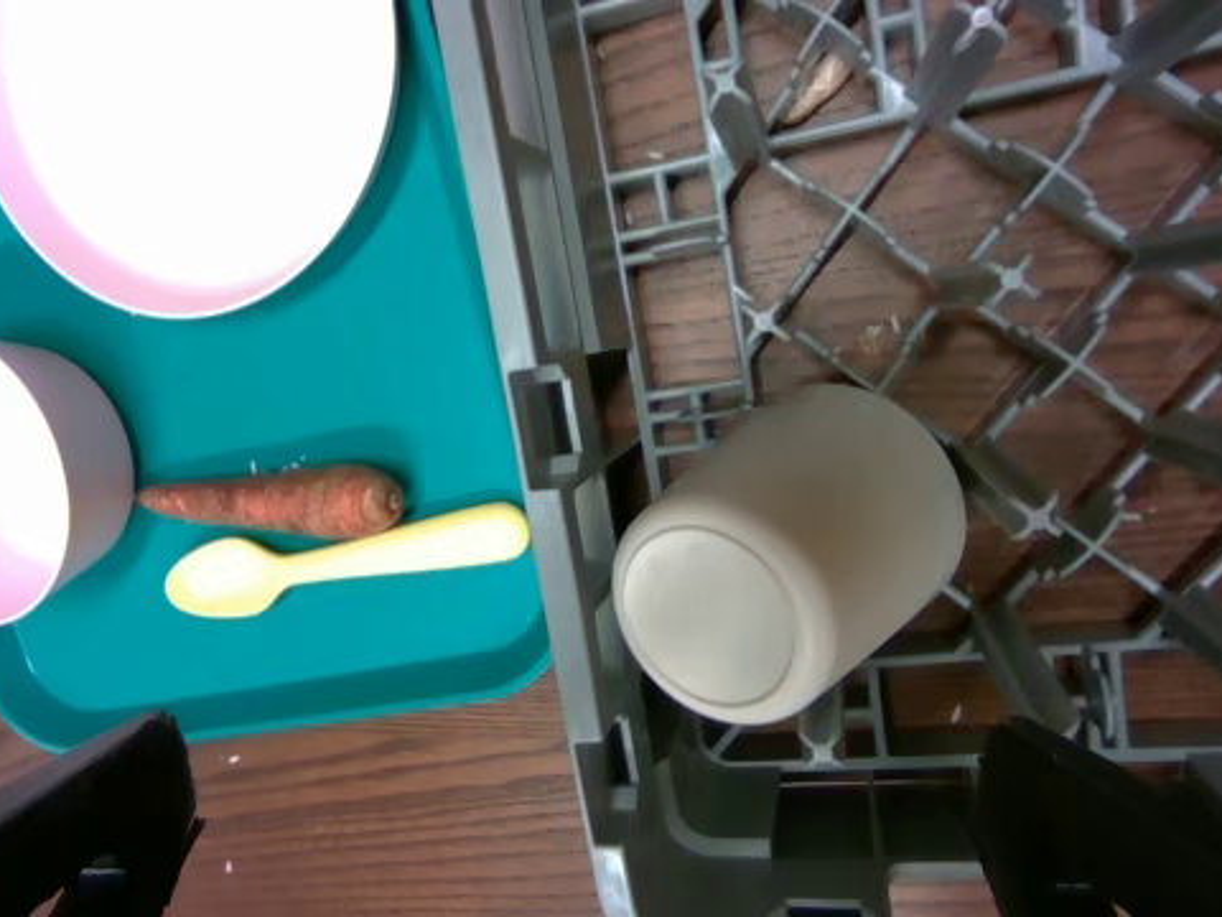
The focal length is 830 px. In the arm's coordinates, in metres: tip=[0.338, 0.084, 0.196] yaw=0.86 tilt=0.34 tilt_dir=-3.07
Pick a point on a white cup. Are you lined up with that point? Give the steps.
White cup: at (787, 551)
Going straight down, the gripper lands at: (682, 538)
Offset right in the image ≈ 0.022 m
Offset up in the image ≈ 0.000 m
Image right, in the arm's axes = (cos(yaw), sin(yaw)) = (cos(0.86), sin(0.86)) = (0.652, 0.758)
Image up, in the arm's axes = (-sin(yaw), cos(yaw)) = (-0.758, 0.652)
Move = offset right · image right + offset up · image up = 0.022 · (0.652, 0.758) + 0.000 · (-0.758, 0.652) = (0.014, 0.017) m
Target = tip + move = (0.338, 0.084) + (0.014, 0.017) = (0.352, 0.101) m
Distance to move = √(0.014² + 0.017²) = 0.022 m
Lined up (within 0.02 m)? 0.022 ≥ 0.02, so no
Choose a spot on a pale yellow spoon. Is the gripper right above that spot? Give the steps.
Pale yellow spoon: at (227, 582)
Going straight down, the gripper lands at: (682, 538)
Offset right in the image ≈ -0.197 m
Offset up in the image ≈ -0.063 m
Image right, in the arm's axes = (cos(yaw), sin(yaw)) = (cos(0.86), sin(0.86)) = (0.652, 0.758)
Image up, in the arm's axes = (-sin(yaw), cos(yaw)) = (-0.758, 0.652)
Move = offset right · image right + offset up · image up = -0.197 · (0.652, 0.758) + (-0.063) · (-0.758, 0.652) = (-0.081, -0.190) m
Target = tip + move = (0.338, 0.084) + (-0.081, -0.190) = (0.257, -0.106) m
Distance to move = √((-0.081)² + (-0.190)²) = 0.207 m
Lined up (within 0.02 m)? 0.207 ≥ 0.02, so no
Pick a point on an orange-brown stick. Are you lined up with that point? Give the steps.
Orange-brown stick: at (342, 500)
Going straight down, the gripper lands at: (682, 538)
Offset right in the image ≈ -0.135 m
Offset up in the image ≈ -0.021 m (as if seen from straight overhead; perspective puts the point's pixel above the landing spot)
Image right, in the arm's axes = (cos(yaw), sin(yaw)) = (cos(0.86), sin(0.86)) = (0.652, 0.758)
Image up, in the arm's axes = (-sin(yaw), cos(yaw)) = (-0.758, 0.652)
Move = offset right · image right + offset up · image up = -0.135 · (0.652, 0.758) + (-0.021) · (-0.758, 0.652) = (-0.072, -0.116) m
Target = tip + move = (0.338, 0.084) + (-0.072, -0.116) = (0.266, -0.032) m
Distance to move = √((-0.072)² + (-0.116)²) = 0.137 m
Lined up (within 0.02 m)? 0.137 ≥ 0.02, so no
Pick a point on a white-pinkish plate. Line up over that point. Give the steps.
White-pinkish plate: at (176, 123)
Going straight down, the gripper lands at: (682, 538)
Offset right in the image ≈ -0.213 m
Offset up in the image ≈ 0.117 m
Image right, in the arm's axes = (cos(yaw), sin(yaw)) = (cos(0.86), sin(0.86)) = (0.652, 0.758)
Image up, in the arm's axes = (-sin(yaw), cos(yaw)) = (-0.758, 0.652)
Move = offset right · image right + offset up · image up = -0.213 · (0.652, 0.758) + 0.117 · (-0.758, 0.652) = (-0.228, -0.085) m
Target = tip + move = (0.338, 0.084) + (-0.228, -0.085) = (0.110, -0.001) m
Distance to move = √((-0.228)² + (-0.085)²) = 0.243 m
Lined up to begin with (within 0.02 m)? 0.243 ≥ 0.02, so no
